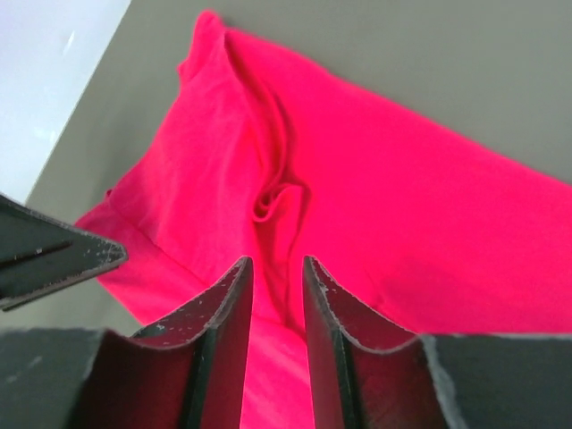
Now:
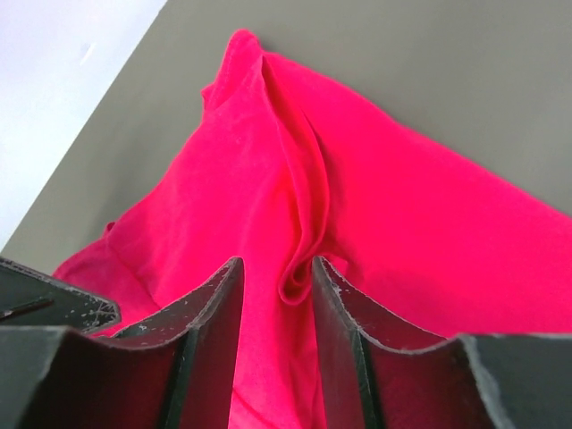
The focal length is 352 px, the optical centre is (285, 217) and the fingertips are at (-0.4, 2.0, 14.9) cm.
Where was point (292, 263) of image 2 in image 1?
[259, 192]
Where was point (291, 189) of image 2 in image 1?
[256, 139]
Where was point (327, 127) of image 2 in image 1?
[281, 86]
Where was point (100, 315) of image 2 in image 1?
[111, 254]
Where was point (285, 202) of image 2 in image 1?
[252, 147]
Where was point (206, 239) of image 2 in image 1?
[192, 189]
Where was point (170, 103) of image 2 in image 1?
[150, 79]
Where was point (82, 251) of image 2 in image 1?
[89, 213]
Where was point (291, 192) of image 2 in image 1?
[256, 140]
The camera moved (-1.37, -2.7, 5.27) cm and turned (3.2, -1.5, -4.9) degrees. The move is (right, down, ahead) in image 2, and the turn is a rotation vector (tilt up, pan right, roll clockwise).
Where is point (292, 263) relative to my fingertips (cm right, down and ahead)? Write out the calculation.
In image 1: (259, 192)
Lens distortion: small
Without the rotation = (259, 192) rotated by (-3.2, 1.5, 4.9) degrees = (270, 210)
Shift in y = 210 - 263 = -53 px
Pixels from centre = 210 - 217 = -7 px
Depth = (focal length · move down - pixels from centre · move ahead) / shift = (352 · (-2.7) - (-7) · 5.27) / (-53) = (-950.4 - (-36.89)) / (-53) = -913.51 / (-53) = 17.2 cm
Right of the camera = (x - centre x) · depth / focal length = (292 - 285) · 17.2 / 352 = 0.3 cm
Down from the camera = (y - centre y) · depth / focal length = (263 - 217) · 17.2 / 352 = 2.2 cm
From the fingertips = (right, down, depth) - fingertips = (0.3, 2.2, 17.2) - (-0.4, 2.0, 14.9) = (0.7, 0.2, 2.3) cm
Would the fingertips close on that exact spot? no
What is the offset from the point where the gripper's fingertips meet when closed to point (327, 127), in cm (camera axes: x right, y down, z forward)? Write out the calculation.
In image 1: (281, 86)
Lens distortion: small
Without the rotation = (281, 86) rotated by (-3.2, 1.5, 4.9) degrees = (300, 108)
Shift in x = 300 - 327 = -27 px
Pixels from centre = 300 - 285 = 15 px
Depth = (focal length · move right - pixels from centre · move ahead) / shift = (352 · (-1.37) - 15 · 5.27) / (-27) = (-482.24 - 79.05) / (-27) = -561.29 / (-27) = 20.8 cm
Right of the camera = (x - centre x) · depth / focal length = (327 - 285) · 20.8 / 352 = 2.5 cm
Down from the camera = (y - centre y) · depth / focal length = (127 - 217) · 20.8 / 352 = -5.3 cm
From the fingertips = (right, down, depth) - fingertips = (2.5, -5.3, 20.8) - (-0.4, 2.0, 14.9) = (2.9, -7.3, 5.9) cm
Would the fingertips close on that exact spot? no
